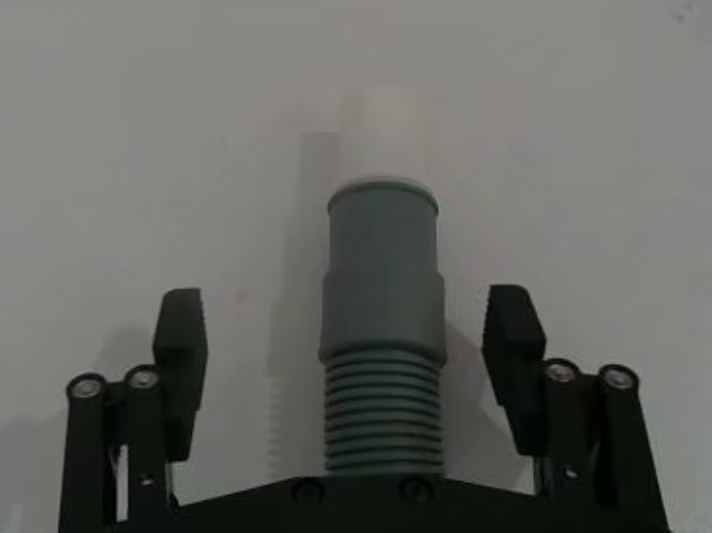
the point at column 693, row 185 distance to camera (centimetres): 19.5
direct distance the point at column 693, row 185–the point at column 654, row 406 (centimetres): 6.0
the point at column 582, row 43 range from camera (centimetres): 21.6
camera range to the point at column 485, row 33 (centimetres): 21.9
